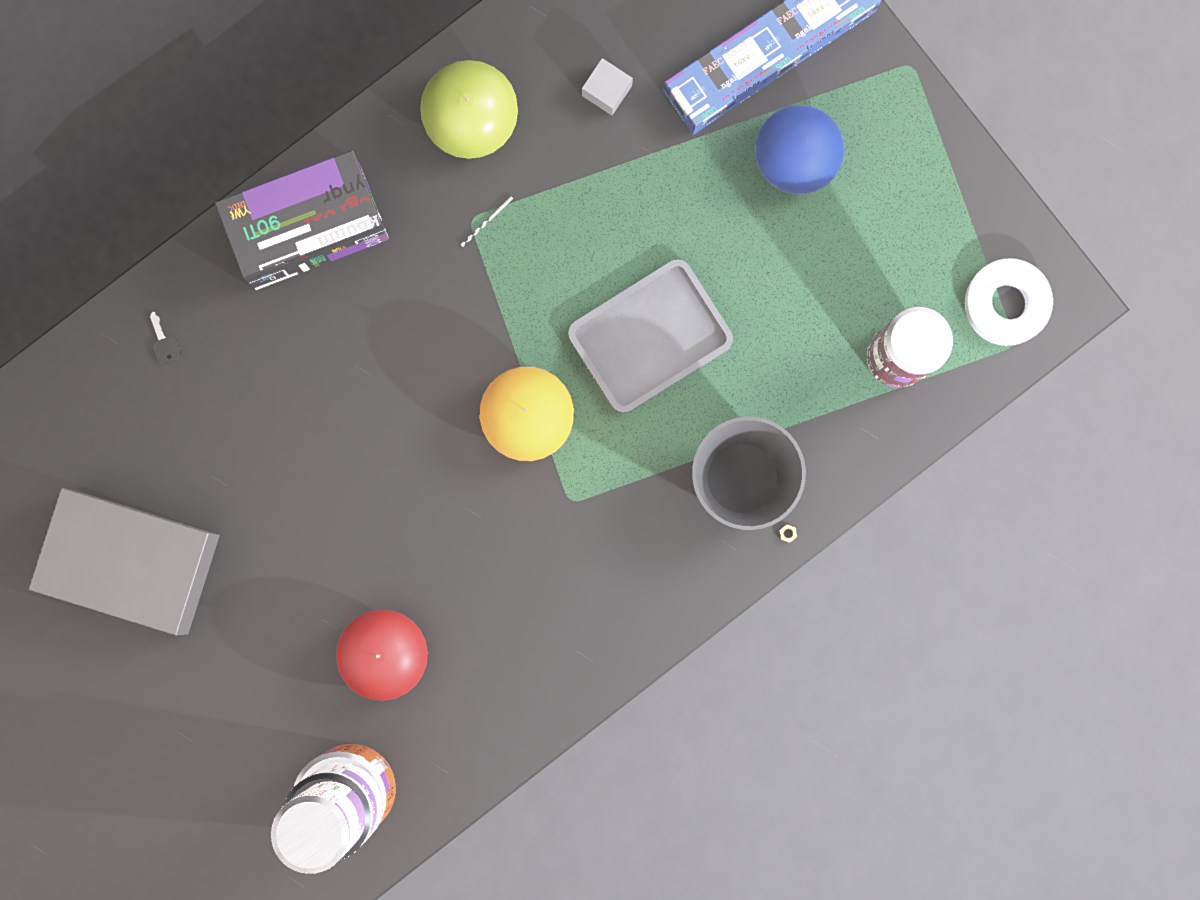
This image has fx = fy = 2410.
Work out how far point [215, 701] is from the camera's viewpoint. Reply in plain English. Roughly 2.01 m from the viewpoint.
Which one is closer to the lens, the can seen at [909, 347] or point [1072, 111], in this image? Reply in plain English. the can seen at [909, 347]
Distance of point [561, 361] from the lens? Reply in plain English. That's 2.03 m.
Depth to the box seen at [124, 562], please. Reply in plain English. Around 1.95 m.
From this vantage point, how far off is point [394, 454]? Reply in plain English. 2.02 m or so.
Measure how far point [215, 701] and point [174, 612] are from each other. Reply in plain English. My estimate is 0.10 m.
